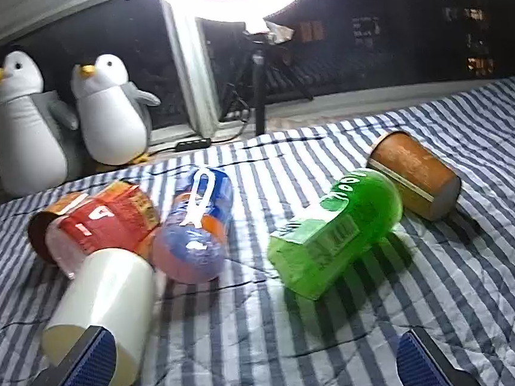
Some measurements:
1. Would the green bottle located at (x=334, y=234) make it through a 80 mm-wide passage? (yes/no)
Yes
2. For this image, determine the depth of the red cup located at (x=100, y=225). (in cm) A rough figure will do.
Approximately 32 cm
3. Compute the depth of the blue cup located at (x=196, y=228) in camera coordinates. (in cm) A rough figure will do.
Approximately 31 cm
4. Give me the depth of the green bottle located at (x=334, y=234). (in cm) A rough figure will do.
Approximately 28 cm
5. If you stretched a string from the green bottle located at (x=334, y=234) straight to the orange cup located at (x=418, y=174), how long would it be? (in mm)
Approximately 120 mm
